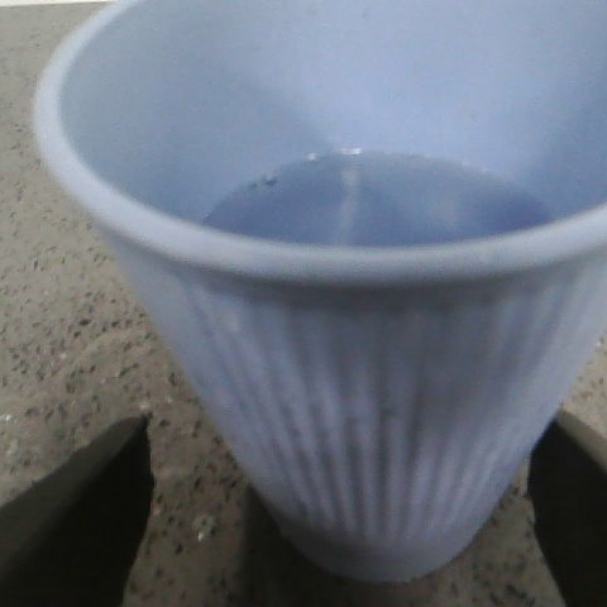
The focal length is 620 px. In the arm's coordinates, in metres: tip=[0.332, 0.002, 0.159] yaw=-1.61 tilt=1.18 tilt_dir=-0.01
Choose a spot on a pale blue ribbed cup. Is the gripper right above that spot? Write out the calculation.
Pale blue ribbed cup: at (381, 386)
Going straight down, the gripper lands at: (365, 549)
Error right in the picture ≈ 0.008 m
Error up in the picture ≈ -0.021 m (as if seen from straight overhead; perspective puts the point's pixel above the landing spot)
Picture right, in the arm's axes = (cos(yaw), sin(yaw)) = (cos(-1.61), sin(-1.61)) = (-0.039, -0.999)
Picture up, in the arm's axes = (-sin(yaw), cos(yaw)) = (0.999, -0.039)
Move = error right * picture right + error up * picture up = 0.008 * (-0.039, -0.999) + (-0.021) * (0.999, -0.039) = (-0.021, -0.007) m
Target = tip + move = (0.332, 0.002) + (-0.021, -0.007) = (0.311, -0.005) m
Distance to move = sqrt((-0.021)^2 + (-0.007)^2) = 0.022 m
Lined up (within 0.02 m)? 0.022 >= 0.02, so no
